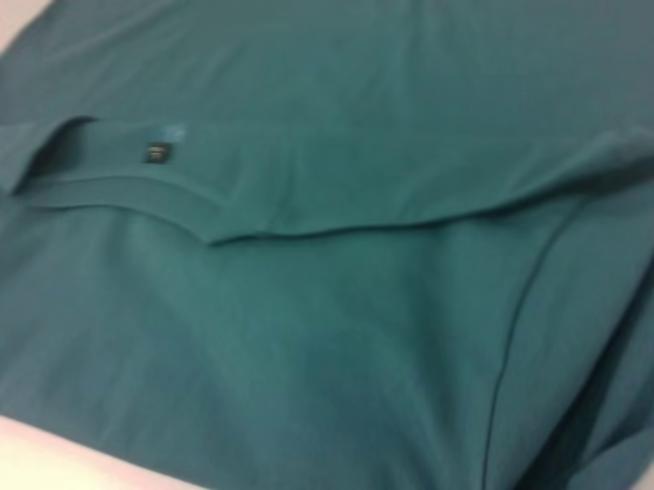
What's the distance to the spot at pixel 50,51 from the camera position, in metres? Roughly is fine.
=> ~0.48 metres
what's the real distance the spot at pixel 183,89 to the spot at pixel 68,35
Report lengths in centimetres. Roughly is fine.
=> ~15 centimetres
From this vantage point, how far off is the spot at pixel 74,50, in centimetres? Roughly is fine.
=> ~47 centimetres
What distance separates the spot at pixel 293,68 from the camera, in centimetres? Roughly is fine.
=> ~38 centimetres
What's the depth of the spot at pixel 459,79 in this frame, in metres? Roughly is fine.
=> ~0.33 metres
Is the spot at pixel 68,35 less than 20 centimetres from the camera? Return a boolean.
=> false
